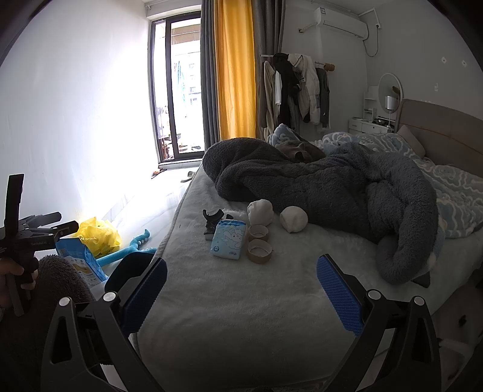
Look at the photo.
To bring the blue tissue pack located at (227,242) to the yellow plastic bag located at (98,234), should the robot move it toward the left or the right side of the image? left
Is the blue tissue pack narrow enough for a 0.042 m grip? No
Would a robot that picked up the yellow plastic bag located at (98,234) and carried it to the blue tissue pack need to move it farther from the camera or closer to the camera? closer
